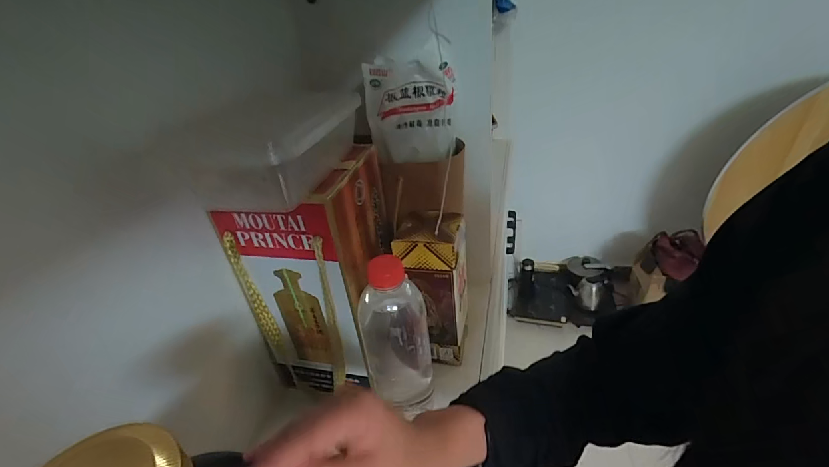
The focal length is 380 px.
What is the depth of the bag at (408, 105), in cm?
51.1
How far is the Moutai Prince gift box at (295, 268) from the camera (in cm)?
50.8
